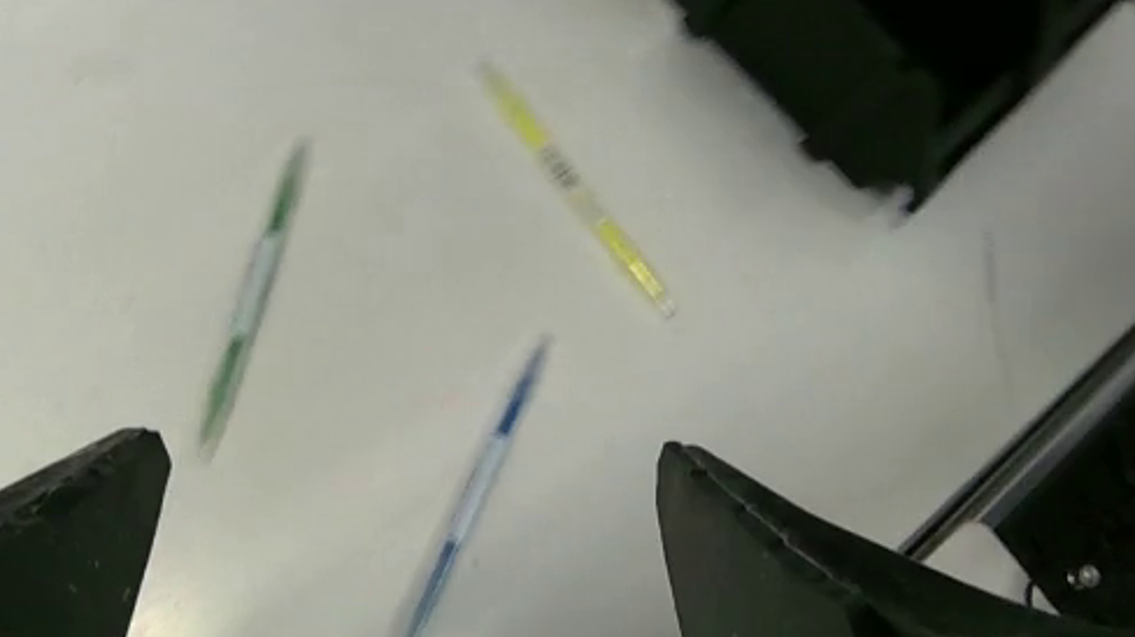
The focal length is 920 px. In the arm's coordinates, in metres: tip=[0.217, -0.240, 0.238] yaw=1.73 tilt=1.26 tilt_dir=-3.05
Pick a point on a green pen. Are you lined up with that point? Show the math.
Green pen: at (263, 266)
Where the gripper would land if lowered straight down: (306, 601)
Offset right in the image ≈ -0.026 m
Offset up in the image ≈ 0.138 m
Image right, in the arm's axes = (cos(yaw), sin(yaw)) = (cos(1.73), sin(1.73)) = (-0.159, 0.987)
Image up, in the arm's axes = (-sin(yaw), cos(yaw)) = (-0.987, -0.159)
Move = offset right * image right + offset up * image up = -0.026 * (-0.159, 0.987) + 0.138 * (-0.987, -0.159) = (-0.132, -0.048) m
Goal = tip + move = (0.217, -0.240) + (-0.132, -0.048) = (0.085, -0.288) m
Length of the move = sqrt((-0.132)^2 + (-0.048)^2) = 0.140 m
Lined up (within 0.02 m)? 0.140 >= 0.02, so no
